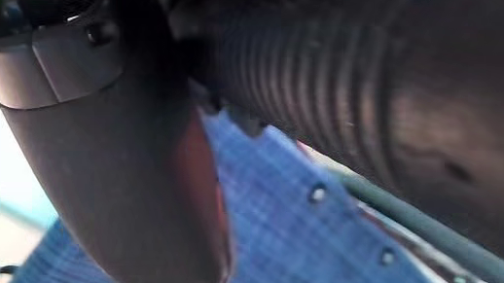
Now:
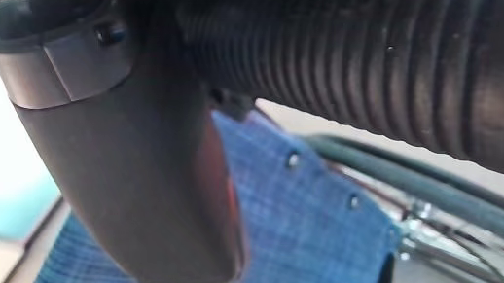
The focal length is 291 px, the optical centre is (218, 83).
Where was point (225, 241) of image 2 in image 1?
on the gripper
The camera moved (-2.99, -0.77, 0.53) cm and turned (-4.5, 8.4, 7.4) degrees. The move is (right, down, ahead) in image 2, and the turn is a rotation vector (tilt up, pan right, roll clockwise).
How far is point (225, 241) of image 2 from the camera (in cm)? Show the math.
Same point in image 1: it moves with the camera, so can't triangulate
Depth by eye ~ 8.8 cm
